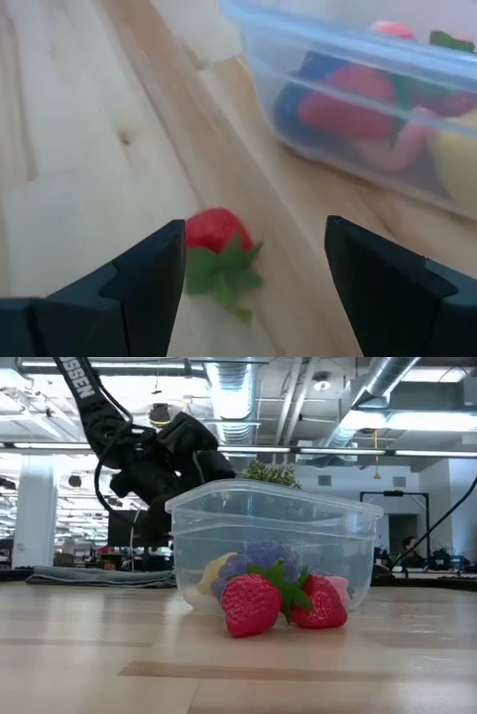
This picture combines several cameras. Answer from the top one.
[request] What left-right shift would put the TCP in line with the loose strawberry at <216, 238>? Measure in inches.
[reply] left: 0.5
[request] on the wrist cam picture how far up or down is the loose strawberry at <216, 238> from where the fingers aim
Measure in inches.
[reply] down: 0.3
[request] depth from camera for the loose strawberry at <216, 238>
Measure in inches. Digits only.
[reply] 4.7
